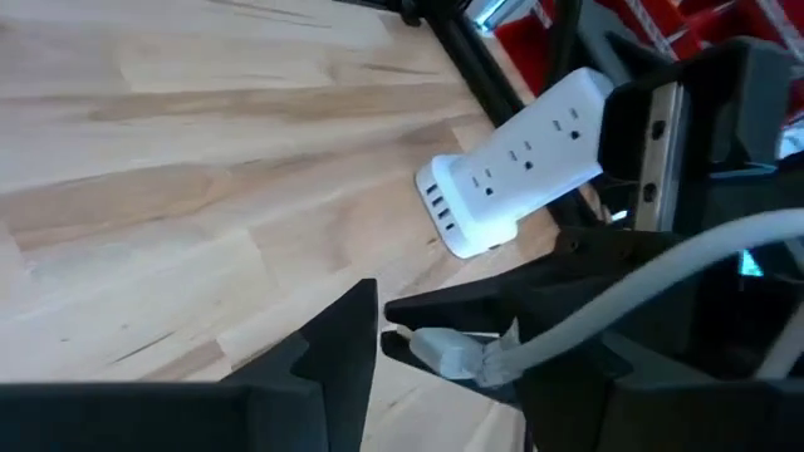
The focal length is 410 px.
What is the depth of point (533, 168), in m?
0.280
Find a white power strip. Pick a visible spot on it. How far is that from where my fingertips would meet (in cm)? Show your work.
Where the fingertips would meet: at (442, 297), depth: about 10.9 cm
White power strip: at (486, 186), depth: about 30.4 cm
Ahead = object depth - fingertip depth = 30.4 - 10.9 = 19.5 cm
Right of the fingertips: about 5.2 cm
Down from the fingertips: about -4.9 cm
Total distance = sqrt(ahead^2 + right^2 + down^2) = sqrt(19.5^2 + 5.2^2 + (-4.9)^2) = 20.8 cm
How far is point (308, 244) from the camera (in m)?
0.240
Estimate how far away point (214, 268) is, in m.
0.198
